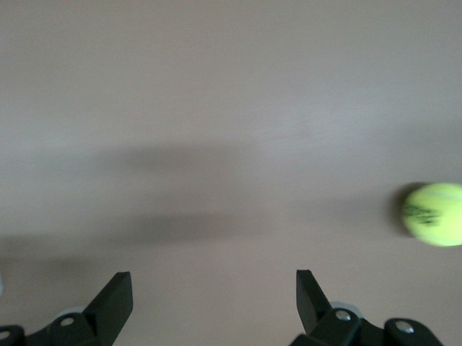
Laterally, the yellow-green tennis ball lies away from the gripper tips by 22.3 centimeters right.
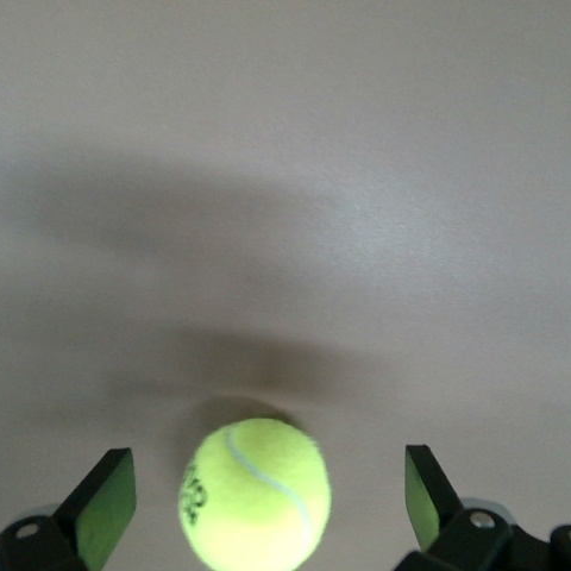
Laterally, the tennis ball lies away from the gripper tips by 0.7 centimeters left.
